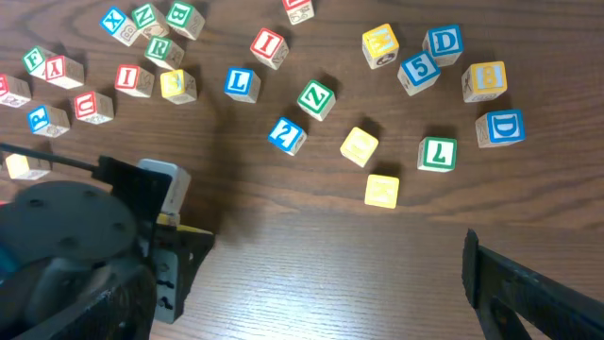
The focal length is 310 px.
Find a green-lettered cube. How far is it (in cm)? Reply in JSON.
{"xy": [437, 155], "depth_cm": 30.0}
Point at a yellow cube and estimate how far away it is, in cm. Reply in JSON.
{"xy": [380, 194], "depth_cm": 30.7}
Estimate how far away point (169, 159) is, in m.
0.388
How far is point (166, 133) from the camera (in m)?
0.392
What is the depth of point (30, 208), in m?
0.158
